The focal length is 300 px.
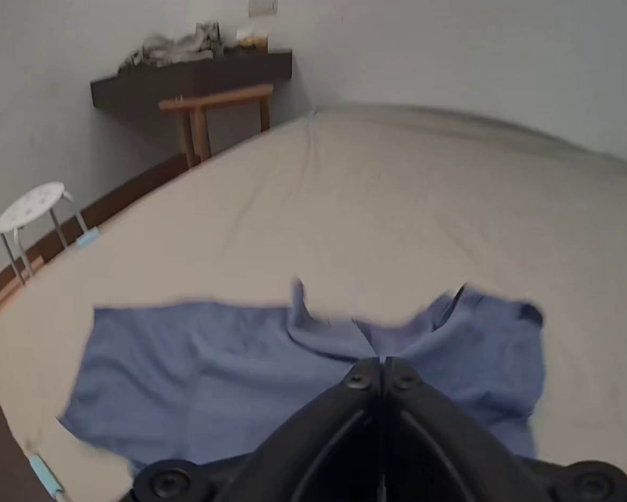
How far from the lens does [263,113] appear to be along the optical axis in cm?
116.9

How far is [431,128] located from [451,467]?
1.08 meters

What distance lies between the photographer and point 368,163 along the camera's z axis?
2.260 feet

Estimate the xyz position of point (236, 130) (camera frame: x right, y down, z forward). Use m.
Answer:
(-0.438, -0.638, 1.549)

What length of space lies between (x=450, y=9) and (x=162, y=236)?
1.28m

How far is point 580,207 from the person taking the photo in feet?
1.65

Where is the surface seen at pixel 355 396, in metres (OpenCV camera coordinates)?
(0.011, 0.044, 0.085)

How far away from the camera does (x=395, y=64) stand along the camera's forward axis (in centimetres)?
110.9

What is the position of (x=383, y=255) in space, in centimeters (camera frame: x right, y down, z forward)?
(9.8, 0.7, 41.8)

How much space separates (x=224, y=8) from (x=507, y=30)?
1.42 metres

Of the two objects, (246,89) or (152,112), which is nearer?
(246,89)

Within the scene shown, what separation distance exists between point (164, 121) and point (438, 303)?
204.1 centimetres

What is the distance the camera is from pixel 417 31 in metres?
0.99

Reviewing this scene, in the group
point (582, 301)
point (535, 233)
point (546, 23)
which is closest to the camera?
point (582, 301)

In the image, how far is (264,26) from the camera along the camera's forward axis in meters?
1.25

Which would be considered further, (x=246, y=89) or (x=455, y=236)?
(x=246, y=89)

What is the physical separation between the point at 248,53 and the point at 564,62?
133.6 cm

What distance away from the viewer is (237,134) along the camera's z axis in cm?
157.1

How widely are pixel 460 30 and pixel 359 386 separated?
4.430 ft

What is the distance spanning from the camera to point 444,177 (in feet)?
2.04

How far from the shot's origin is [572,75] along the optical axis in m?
0.76

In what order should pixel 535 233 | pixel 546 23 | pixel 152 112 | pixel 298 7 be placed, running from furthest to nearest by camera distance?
pixel 152 112, pixel 298 7, pixel 546 23, pixel 535 233

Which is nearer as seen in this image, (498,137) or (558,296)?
(558,296)
